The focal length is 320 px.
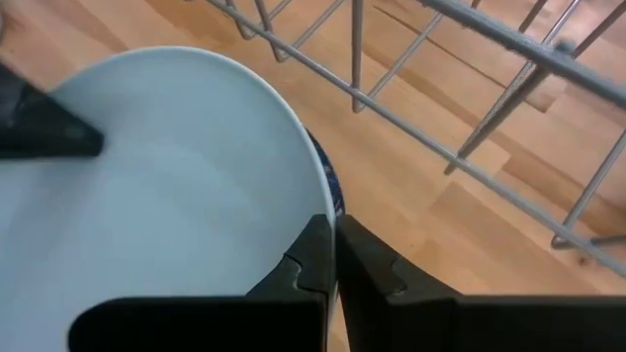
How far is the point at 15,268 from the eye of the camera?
0.163 metres

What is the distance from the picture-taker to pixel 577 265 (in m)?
0.208

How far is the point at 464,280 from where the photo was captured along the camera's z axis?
21.2 cm

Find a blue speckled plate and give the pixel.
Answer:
[332,186]

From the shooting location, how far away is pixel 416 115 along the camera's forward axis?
251 mm

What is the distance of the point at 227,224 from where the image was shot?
5.96 inches

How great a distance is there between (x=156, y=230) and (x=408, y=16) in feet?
0.856

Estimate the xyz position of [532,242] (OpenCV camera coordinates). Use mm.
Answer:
(147, 45, 214)

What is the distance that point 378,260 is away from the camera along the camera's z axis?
7.3cm

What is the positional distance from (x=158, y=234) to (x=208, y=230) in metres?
0.027

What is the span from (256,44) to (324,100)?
0.085m

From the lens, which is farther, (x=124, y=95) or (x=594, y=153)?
(x=594, y=153)

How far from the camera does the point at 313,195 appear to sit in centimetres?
13.0

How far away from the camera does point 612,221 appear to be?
213 mm

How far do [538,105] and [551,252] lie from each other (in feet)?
0.360

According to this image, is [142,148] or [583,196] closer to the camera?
[142,148]

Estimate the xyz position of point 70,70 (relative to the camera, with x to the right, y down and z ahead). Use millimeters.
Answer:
(-227, -99, 298)

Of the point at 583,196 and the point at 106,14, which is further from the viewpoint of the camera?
the point at 106,14
